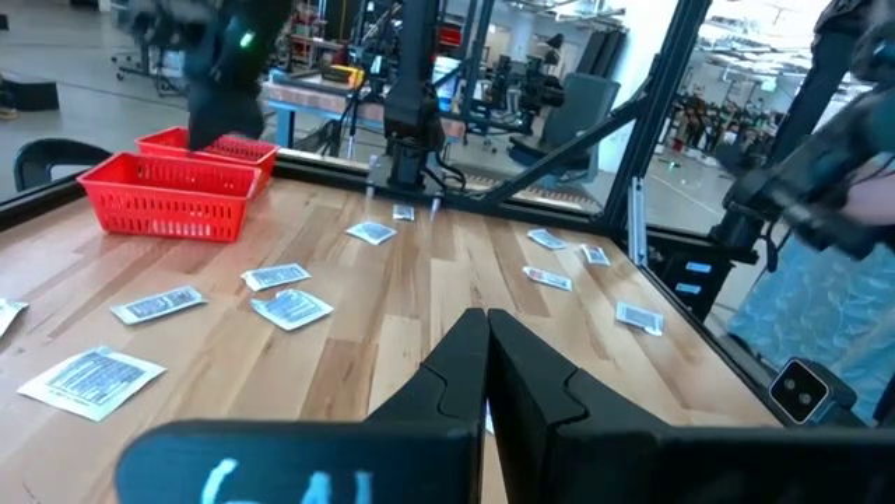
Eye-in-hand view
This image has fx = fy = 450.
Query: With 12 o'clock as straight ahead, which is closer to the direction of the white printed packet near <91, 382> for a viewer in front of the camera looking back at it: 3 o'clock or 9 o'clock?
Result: 3 o'clock
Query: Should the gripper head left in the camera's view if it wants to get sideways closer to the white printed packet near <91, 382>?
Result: yes
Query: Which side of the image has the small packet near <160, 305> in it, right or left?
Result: left
